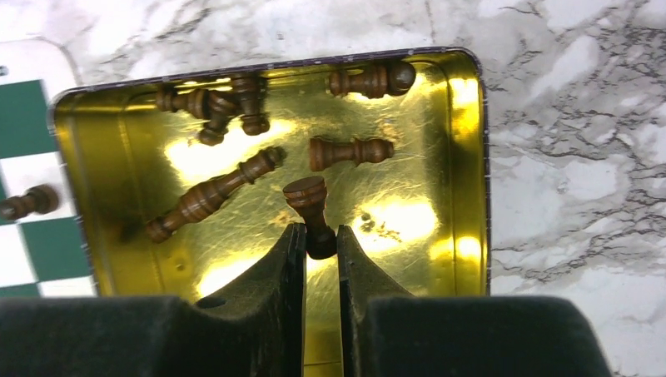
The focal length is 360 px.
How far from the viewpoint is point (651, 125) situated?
0.191 m

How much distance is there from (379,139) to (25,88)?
18.7 cm

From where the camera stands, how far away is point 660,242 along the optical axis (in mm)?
206

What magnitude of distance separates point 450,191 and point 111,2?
20.0 cm

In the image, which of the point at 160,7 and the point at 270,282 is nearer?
the point at 270,282

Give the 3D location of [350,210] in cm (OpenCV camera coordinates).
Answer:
(0.9, 1.2, 19.9)

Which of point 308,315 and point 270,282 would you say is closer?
point 270,282

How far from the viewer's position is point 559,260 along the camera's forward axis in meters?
0.209

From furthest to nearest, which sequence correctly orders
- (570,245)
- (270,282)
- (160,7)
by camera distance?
(570,245), (160,7), (270,282)

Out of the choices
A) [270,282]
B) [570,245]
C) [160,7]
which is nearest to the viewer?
[270,282]

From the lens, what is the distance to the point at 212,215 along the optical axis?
0.202 metres

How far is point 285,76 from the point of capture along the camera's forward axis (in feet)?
0.600

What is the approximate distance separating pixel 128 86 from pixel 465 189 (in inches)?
5.94

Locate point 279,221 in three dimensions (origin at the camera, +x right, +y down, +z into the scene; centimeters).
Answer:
(-3.0, 1.8, 20.2)

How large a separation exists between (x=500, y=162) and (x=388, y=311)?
187mm

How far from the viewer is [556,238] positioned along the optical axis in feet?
0.676

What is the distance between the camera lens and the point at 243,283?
0.284 feet

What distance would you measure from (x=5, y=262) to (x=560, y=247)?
0.324m

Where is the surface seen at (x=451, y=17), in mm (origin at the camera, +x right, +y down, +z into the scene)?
(60, -86, 179)

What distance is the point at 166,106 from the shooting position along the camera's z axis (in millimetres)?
176

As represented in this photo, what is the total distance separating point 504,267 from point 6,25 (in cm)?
29.7

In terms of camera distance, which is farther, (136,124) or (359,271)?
(136,124)

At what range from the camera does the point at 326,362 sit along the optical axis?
0.736 ft
